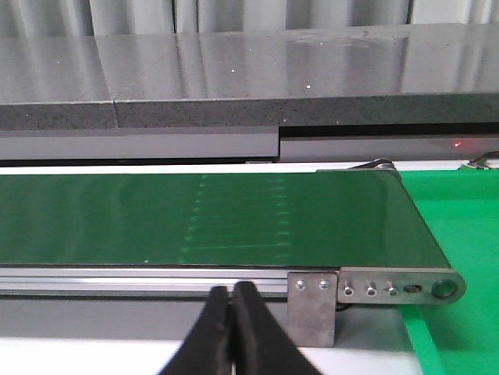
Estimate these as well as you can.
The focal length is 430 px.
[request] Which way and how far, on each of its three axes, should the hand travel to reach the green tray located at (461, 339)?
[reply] Right 16.5 cm, down 13.6 cm, forward 16.3 cm
